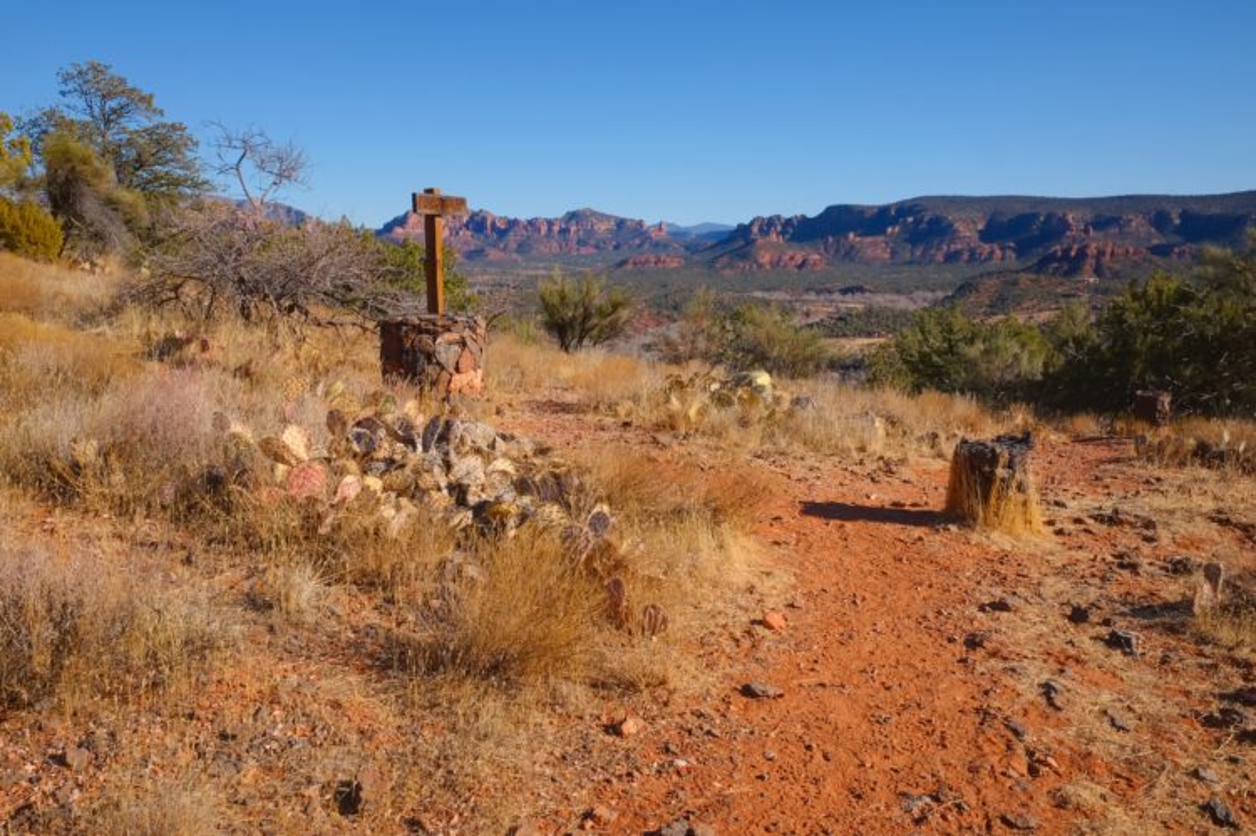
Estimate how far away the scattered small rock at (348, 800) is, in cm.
252.5
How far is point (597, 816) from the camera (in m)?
2.58
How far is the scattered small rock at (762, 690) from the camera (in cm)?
338.7
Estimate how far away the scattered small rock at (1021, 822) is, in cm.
265.0
